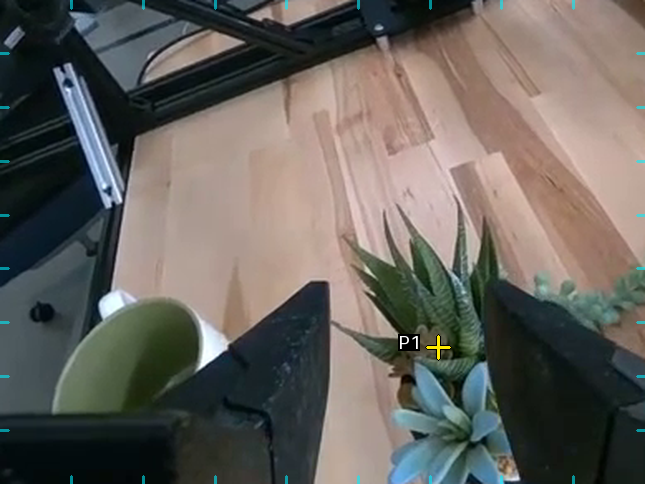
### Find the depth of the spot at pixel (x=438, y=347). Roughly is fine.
24 cm.

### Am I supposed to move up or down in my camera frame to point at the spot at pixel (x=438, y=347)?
Down.

